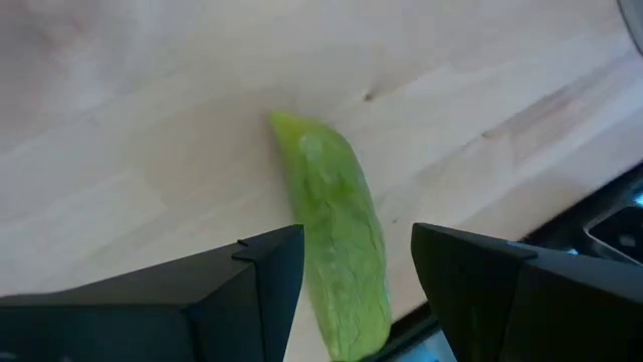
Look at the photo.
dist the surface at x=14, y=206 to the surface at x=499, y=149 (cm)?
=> roughly 24.2 cm
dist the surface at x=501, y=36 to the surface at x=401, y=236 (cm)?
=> roughly 12.3 cm
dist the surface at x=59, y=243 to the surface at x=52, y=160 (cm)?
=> roughly 3.5 cm
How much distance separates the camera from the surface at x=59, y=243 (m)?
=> roughly 0.128 m
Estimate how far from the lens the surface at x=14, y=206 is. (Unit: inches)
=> roughly 4.6 in
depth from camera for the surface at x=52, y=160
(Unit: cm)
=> roughly 11.6 cm
